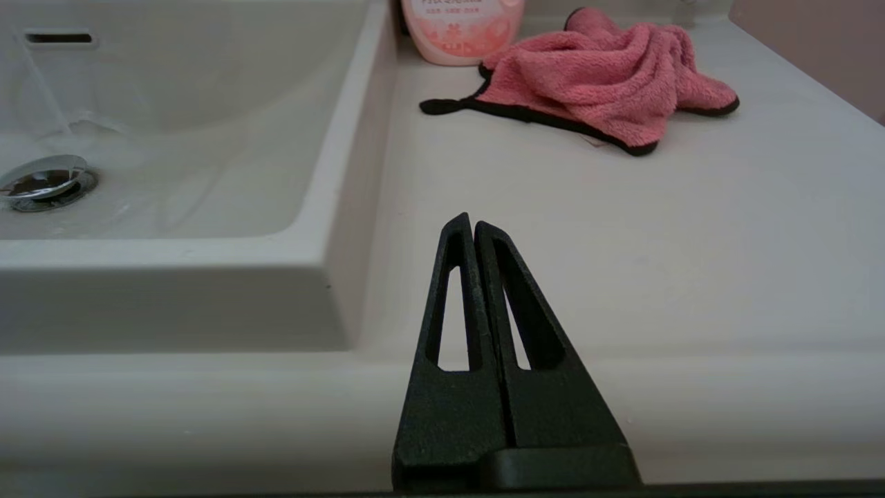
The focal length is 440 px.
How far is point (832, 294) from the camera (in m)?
0.215
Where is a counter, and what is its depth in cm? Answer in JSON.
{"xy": [691, 242], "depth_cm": 24.3}
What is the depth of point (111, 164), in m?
0.406
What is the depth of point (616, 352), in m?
0.196
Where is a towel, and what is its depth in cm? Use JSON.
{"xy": [602, 76], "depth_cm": 29.8}
